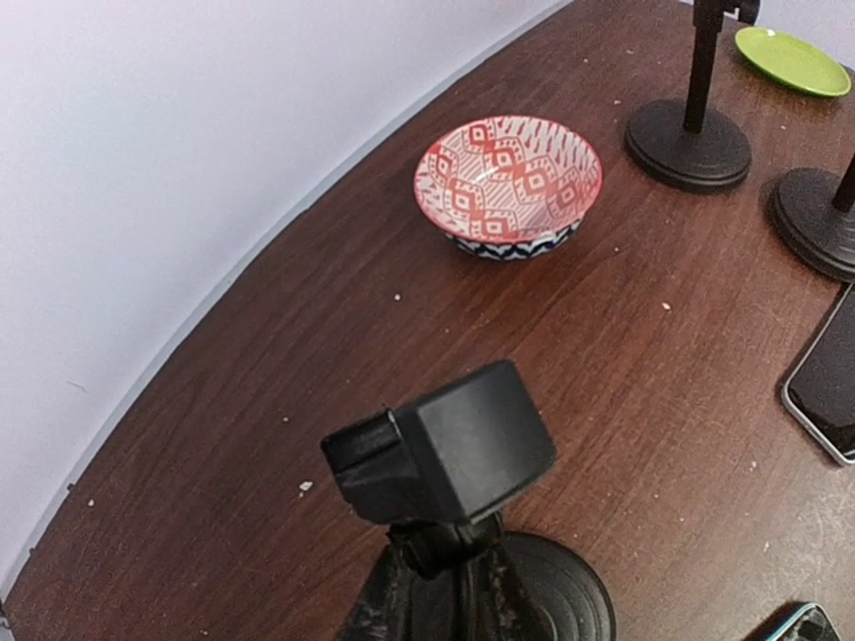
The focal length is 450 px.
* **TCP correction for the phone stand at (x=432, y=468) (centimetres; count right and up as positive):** (-0.2, 3.9)
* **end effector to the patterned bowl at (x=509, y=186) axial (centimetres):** 27.0
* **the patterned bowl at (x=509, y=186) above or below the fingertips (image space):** above
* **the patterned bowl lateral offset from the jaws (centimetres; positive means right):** 4.8
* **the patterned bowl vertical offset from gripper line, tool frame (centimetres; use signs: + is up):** 5.6
